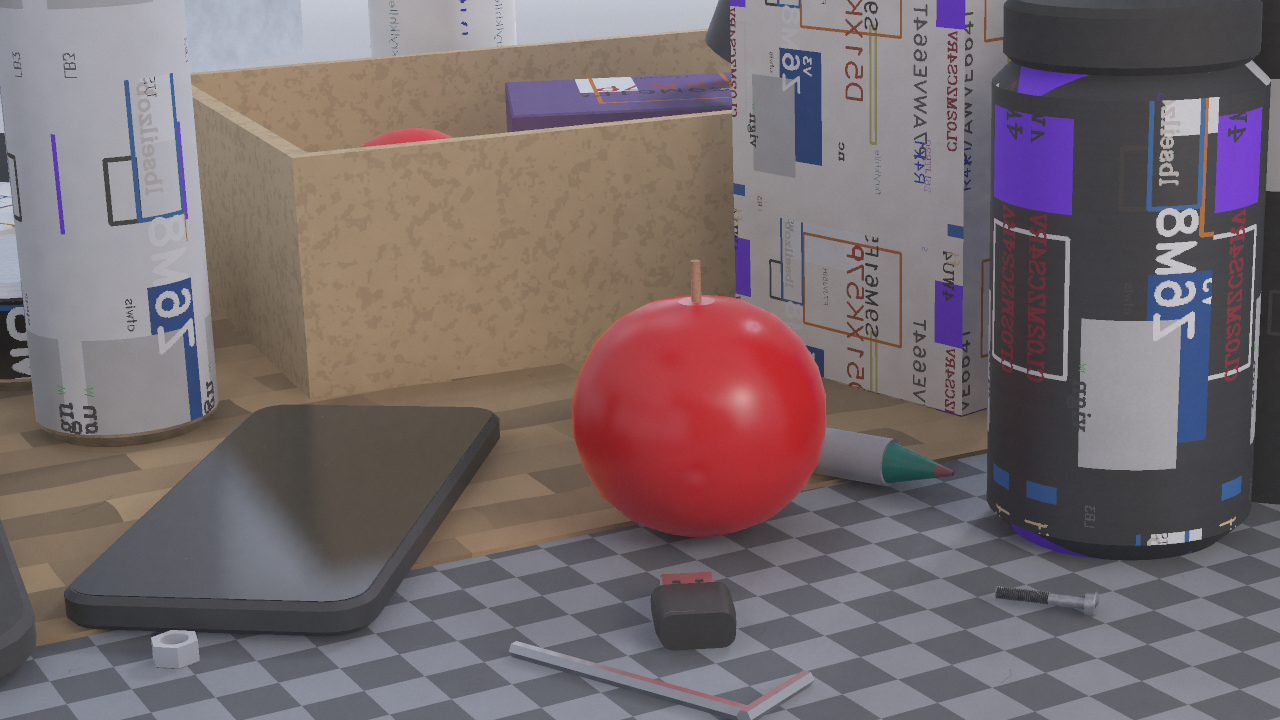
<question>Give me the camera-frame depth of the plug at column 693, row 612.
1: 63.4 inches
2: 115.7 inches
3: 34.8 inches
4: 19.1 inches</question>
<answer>4</answer>
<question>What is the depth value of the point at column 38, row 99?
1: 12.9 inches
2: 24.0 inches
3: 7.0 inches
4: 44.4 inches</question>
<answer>2</answer>
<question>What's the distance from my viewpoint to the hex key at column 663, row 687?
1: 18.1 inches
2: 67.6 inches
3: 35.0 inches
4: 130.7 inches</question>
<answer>1</answer>
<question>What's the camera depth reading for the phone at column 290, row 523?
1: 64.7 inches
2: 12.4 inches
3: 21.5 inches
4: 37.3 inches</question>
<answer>3</answer>
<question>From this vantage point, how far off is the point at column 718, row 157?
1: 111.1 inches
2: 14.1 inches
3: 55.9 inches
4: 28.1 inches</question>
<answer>4</answer>
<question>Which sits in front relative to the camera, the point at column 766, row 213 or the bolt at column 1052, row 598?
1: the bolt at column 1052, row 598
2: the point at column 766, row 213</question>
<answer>1</answer>
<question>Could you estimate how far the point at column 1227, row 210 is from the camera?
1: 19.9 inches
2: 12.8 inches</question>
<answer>1</answer>
